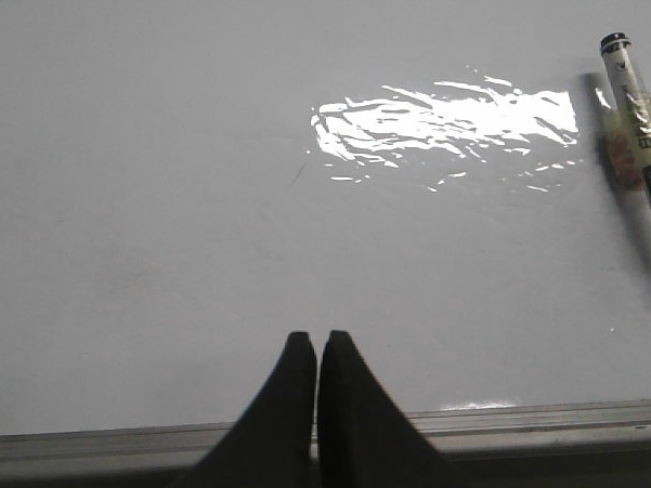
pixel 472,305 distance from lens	28 centimetres.
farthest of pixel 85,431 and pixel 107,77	Pixel 107,77.
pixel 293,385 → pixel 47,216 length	24 centimetres.
